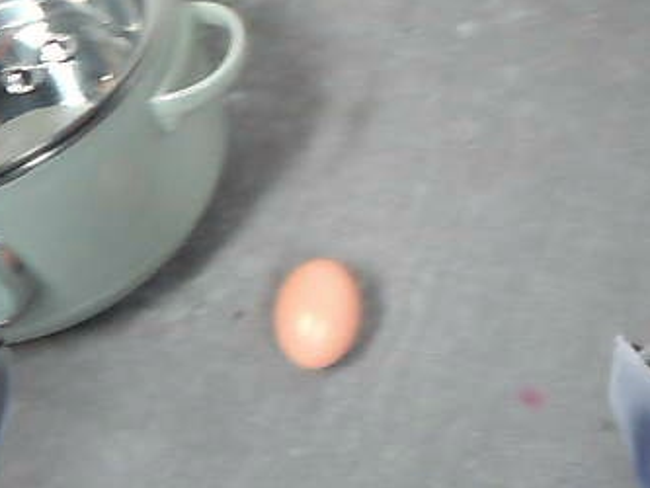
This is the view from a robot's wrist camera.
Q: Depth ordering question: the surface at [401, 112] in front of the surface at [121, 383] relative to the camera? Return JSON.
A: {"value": false}
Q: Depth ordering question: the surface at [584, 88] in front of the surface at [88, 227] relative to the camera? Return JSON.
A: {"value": false}
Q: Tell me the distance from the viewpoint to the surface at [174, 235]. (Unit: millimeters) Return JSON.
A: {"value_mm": 471}
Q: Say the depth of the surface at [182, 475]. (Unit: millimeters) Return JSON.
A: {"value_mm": 433}
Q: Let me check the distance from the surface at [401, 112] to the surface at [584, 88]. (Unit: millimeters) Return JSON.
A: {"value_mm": 113}
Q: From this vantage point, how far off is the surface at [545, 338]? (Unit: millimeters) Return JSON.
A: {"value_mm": 447}
